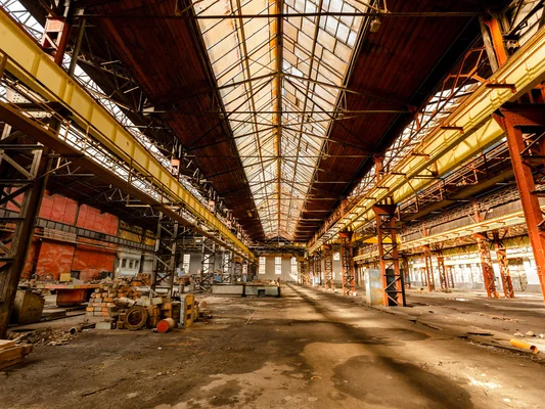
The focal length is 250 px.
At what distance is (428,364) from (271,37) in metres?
12.2

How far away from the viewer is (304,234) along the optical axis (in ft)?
128

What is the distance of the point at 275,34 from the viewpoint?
10.6 m

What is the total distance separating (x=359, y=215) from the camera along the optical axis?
16.6 m

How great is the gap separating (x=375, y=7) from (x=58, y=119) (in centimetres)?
881

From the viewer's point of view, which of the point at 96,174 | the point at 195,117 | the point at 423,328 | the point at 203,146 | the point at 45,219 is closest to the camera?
the point at 96,174

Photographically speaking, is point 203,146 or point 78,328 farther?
point 203,146

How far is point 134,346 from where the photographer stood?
644cm

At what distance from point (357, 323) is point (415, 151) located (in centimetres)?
679

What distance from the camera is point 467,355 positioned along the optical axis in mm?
5567

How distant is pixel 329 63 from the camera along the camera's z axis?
1048cm

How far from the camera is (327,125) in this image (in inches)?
532

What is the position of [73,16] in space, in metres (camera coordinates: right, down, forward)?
(-5.68, -5.35, 7.28)

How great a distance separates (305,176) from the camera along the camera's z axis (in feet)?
68.4

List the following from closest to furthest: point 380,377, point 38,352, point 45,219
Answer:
point 380,377 → point 38,352 → point 45,219

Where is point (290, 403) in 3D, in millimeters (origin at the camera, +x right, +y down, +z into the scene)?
(259, 2740, 3465)

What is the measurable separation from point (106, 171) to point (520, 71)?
10565mm

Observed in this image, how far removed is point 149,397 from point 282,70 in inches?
514

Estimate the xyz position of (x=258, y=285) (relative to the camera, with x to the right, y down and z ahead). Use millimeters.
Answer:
(-1290, 7559, 23428)

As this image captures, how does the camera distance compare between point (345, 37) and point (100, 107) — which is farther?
point (345, 37)

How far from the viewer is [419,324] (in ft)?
30.4

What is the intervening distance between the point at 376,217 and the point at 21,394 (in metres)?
15.2

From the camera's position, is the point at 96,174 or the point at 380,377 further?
the point at 96,174
